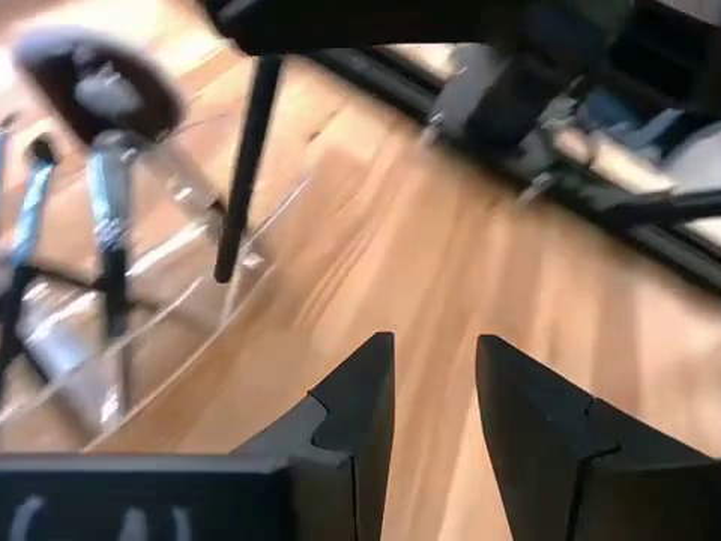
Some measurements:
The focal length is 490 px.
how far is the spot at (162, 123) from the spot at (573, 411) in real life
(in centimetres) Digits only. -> 18.2
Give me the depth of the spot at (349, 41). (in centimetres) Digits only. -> 13.2
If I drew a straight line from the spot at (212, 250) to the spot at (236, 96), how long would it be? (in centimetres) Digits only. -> 15.0
